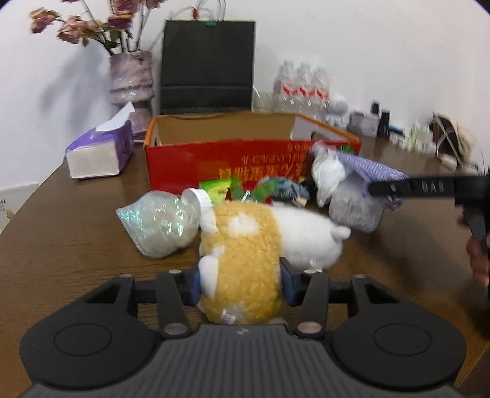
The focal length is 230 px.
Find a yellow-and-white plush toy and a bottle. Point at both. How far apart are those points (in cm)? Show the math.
Yellow-and-white plush toy: pixel (245, 260), depth: about 12.2 cm
Bottle: pixel (159, 227), depth: about 17.6 cm
Gap across the image: about 7.0 cm
Depth gap = 17.6 - 12.2 = 5.4 cm
Straight-line distance = sqrt(gap across the image^2 + depth gap^2) = sqrt(7.0^2 + 5.4^2) = 8.8 cm
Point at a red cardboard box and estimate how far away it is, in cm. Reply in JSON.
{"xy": [214, 159], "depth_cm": 28.1}
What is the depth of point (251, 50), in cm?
51.8
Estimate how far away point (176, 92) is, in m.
0.540
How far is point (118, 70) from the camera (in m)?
0.458
